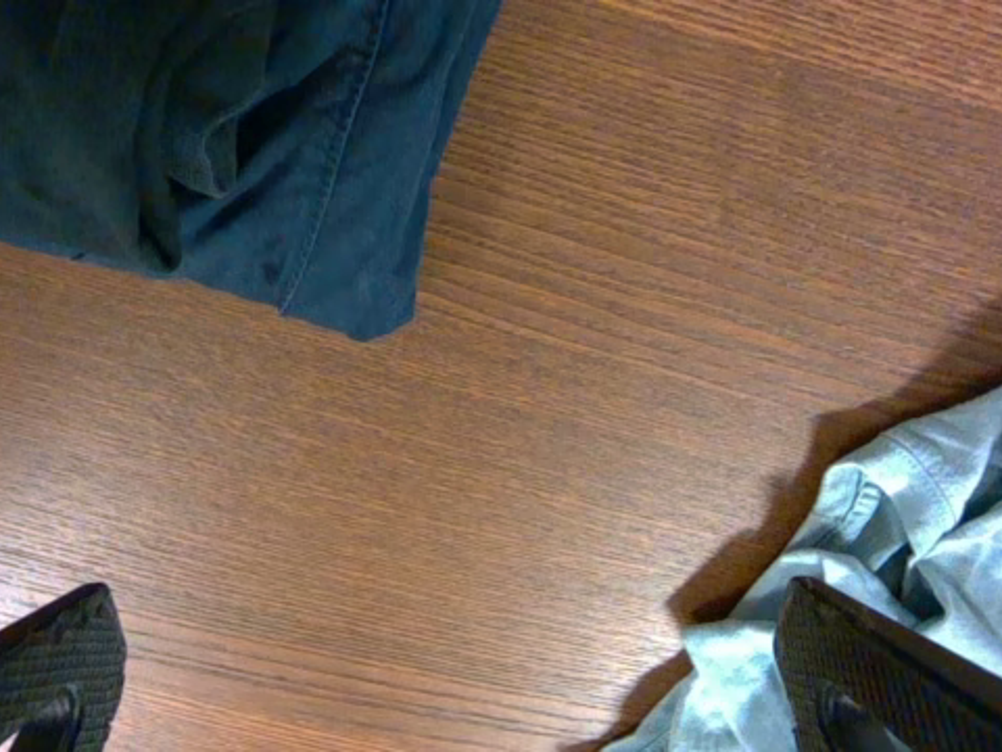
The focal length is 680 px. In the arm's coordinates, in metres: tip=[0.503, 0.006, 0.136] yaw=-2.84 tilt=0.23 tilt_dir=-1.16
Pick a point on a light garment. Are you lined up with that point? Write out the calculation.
Light garment: pixel (961, 531)
Spot straight below the gripper: (463, 383)
Offset right in the image: about 0.176 m
Offset up in the image: about -0.048 m
Image right, in the arm's axes = (cos(yaw), sin(yaw)) = (cos(-2.84), sin(-2.84)) = (-0.955, -0.297)
Image up, in the arm's axes = (-sin(yaw), cos(yaw)) = (0.297, -0.955)
Move = offset right * image right + offset up * image up = 0.176 * (-0.955, -0.297) + (-0.048) * (0.297, -0.955) = (-0.182, -0.006) m
New position = tip + move = (0.503, 0.006) + (-0.182, -0.006) = (0.321, 0.000) m
Length of the move = sqrt((-0.182)^2 + (-0.006)^2) = 0.182 m
Lined up (within 0.02 m)? 0.182 >= 0.02, so no
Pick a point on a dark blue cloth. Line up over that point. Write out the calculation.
Dark blue cloth: pixel (195, 138)
Spot straight below the gripper: (463, 383)
Offset right in the image: about -0.060 m
Offset up in the image: about 0.072 m
Image right, in the arm's axes = (cos(yaw), sin(yaw)) = (cos(-2.84), sin(-2.84)) = (-0.955, -0.297)
Image up, in the arm's axes = (-sin(yaw), cos(yaw)) = (0.297, -0.955)
Move = offset right * image right + offset up * image up = -0.060 * (-0.955, -0.297) + 0.072 * (0.297, -0.955) = (0.079, -0.051) m
New position = tip + move = (0.503, 0.006) + (0.079, -0.051) = (0.582, -0.045) m
Length of the move = sqrt(0.079^2 + (-0.051)^2) = 0.094 m
Lined up before the move (within 0.02 m)? 0.094 >= 0.02, so no
